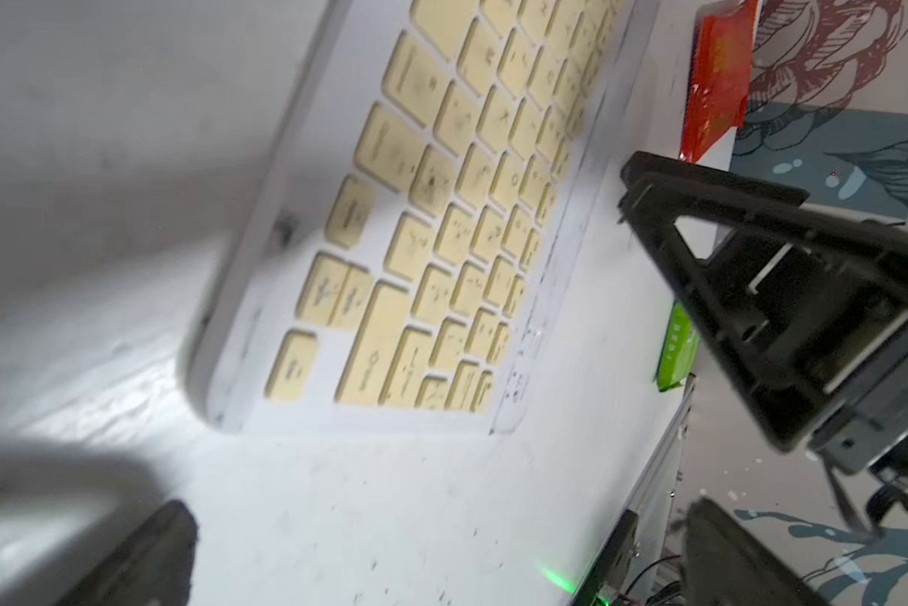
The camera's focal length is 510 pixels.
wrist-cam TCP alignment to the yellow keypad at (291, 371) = 33mm left; 10mm up
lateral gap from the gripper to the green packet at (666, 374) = 189mm right
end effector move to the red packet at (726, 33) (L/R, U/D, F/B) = 180mm right; 51mm up; 269mm forward
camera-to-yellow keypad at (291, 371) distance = 115mm
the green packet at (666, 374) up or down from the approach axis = down
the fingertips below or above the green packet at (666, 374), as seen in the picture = below
